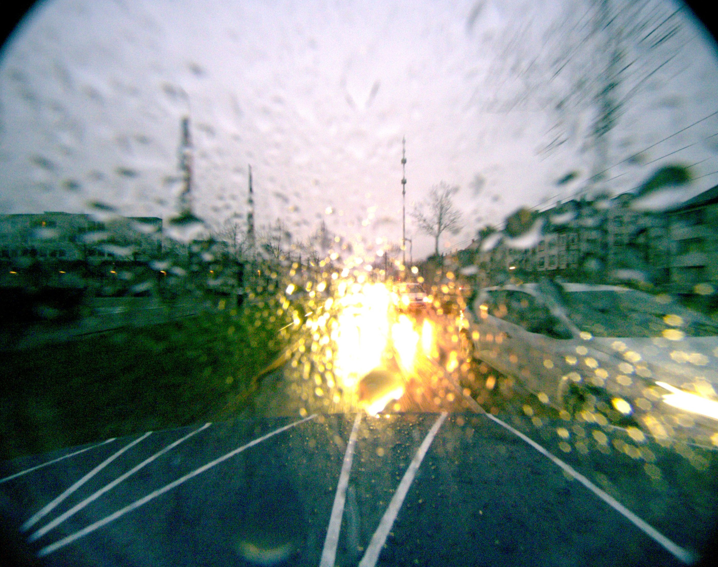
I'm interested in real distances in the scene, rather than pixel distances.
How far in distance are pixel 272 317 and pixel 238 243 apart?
1385 inches

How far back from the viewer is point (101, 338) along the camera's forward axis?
23.3ft

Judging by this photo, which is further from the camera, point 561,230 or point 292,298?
point 561,230

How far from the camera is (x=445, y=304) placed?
674 inches

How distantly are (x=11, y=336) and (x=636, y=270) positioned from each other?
2798 inches

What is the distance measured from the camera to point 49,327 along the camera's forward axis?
9470 mm

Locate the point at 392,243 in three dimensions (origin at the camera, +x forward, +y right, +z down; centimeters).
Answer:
(4489, 579, -763)

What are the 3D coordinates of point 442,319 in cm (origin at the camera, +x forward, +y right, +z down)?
(1147, 373, 150)

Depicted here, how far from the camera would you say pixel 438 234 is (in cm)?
1901

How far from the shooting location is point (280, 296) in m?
33.1

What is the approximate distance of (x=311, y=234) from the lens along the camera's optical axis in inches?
1370

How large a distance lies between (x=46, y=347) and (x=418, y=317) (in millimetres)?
13865

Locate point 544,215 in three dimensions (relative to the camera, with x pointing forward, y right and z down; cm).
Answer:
(5676, 4144, -1584)

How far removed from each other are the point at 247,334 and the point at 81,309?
379 inches

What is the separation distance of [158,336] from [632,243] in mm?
65749

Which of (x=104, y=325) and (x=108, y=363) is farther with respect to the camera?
(x=104, y=325)

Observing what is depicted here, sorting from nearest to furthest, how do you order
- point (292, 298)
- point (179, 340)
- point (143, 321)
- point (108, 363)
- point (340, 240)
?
1. point (108, 363)
2. point (179, 340)
3. point (143, 321)
4. point (292, 298)
5. point (340, 240)

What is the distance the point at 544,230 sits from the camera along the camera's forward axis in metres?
51.8

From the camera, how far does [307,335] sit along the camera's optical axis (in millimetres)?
7867

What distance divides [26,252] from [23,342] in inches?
2065

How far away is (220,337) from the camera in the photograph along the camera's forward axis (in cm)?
757

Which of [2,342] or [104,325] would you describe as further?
[104,325]

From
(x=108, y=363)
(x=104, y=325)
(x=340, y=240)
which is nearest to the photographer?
(x=108, y=363)
